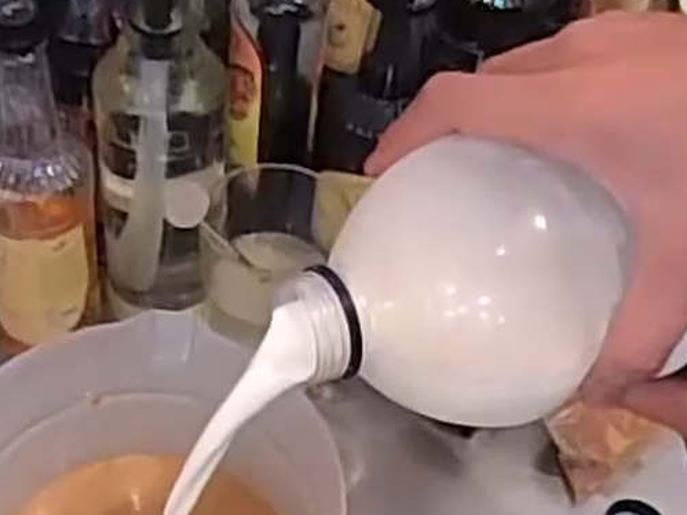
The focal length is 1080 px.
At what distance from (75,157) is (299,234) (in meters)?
0.168

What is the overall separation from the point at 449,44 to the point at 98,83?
0.755 ft

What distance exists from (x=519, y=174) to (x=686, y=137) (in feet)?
0.179

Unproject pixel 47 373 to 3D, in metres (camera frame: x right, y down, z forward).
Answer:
(-0.124, 0.049, 0.443)

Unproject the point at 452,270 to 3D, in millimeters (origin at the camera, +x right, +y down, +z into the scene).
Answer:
(37, 5, 379)

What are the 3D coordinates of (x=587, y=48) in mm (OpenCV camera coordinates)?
(82, -71, 377)

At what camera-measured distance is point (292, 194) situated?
0.752 m

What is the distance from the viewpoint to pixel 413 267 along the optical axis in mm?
381

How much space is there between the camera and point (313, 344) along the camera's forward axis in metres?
0.370

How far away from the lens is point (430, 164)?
1.276 feet

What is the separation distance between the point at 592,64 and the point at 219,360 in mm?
202

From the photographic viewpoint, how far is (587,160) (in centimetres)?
36.6

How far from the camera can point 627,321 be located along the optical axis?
37.3cm

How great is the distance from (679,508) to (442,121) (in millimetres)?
410

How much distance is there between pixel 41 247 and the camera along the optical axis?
65.3 centimetres

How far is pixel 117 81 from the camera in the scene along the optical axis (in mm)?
684

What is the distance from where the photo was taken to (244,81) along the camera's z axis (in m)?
0.748
